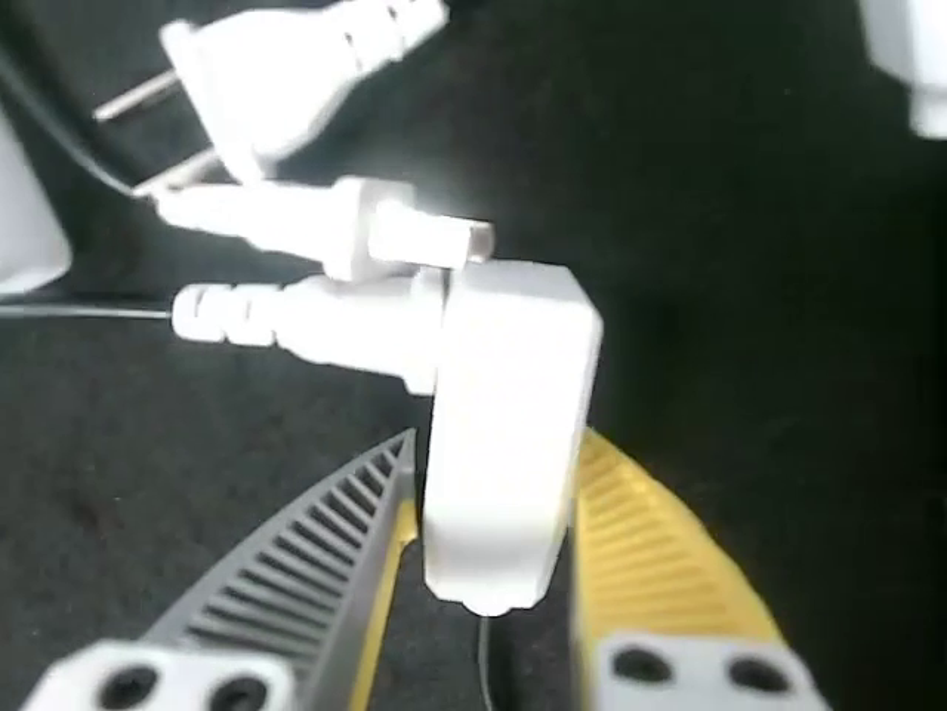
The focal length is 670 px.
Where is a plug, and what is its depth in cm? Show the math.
Location: (360, 225)
Edges: (325, 188), (325, 273)
Span in the image = 273 − 188 = 85 px
Physical span ≈ 1.2 cm
Distance from the camera = focal length × physical span / span in the image = 670 × 1.2 / 85 = 9.5 cm
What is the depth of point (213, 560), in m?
0.137
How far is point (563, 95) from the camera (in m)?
0.108
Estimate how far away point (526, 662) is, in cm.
13.8
